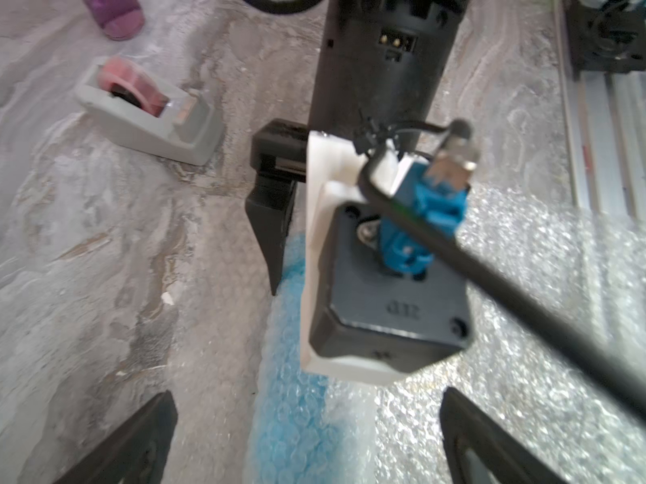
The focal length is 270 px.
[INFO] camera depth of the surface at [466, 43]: 0.311 m
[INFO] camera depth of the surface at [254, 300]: 0.221 m
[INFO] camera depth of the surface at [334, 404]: 0.199 m
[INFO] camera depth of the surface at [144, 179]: 0.255 m
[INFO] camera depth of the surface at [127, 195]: 0.250 m
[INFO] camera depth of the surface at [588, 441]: 0.196 m
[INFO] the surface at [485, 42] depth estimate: 0.312 m
